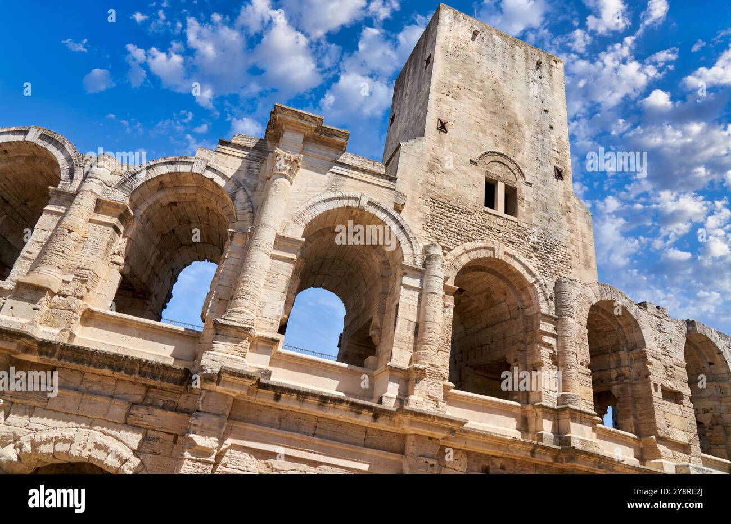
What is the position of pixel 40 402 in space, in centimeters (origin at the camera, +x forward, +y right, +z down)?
(809, -551, 238)

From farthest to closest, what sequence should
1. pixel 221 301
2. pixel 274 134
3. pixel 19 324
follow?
pixel 274 134 → pixel 221 301 → pixel 19 324

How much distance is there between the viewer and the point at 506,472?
9906 mm

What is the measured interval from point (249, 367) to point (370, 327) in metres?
3.84

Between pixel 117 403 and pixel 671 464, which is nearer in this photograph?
pixel 117 403

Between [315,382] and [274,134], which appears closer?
[315,382]

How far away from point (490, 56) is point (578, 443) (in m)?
12.4

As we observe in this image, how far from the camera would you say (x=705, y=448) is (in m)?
14.4

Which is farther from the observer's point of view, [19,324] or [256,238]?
[256,238]

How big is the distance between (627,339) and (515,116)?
7.59 metres

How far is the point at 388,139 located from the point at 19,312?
1272cm

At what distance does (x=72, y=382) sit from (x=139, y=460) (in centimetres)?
184

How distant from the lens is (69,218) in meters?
9.49

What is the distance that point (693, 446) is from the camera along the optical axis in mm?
12016

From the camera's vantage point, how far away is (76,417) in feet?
26.7

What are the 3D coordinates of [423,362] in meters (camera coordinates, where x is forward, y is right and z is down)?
(9.70, 1.18, 2.04)

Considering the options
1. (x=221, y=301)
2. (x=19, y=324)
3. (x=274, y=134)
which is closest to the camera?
(x=19, y=324)

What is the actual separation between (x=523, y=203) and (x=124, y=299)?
37.3 feet

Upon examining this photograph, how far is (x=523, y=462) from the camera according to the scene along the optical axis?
10141mm

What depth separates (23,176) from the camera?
11.8m

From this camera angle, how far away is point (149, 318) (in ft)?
41.9

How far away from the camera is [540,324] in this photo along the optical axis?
11.7m

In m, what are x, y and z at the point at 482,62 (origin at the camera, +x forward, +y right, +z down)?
(15.90, 3.89, -6.64)
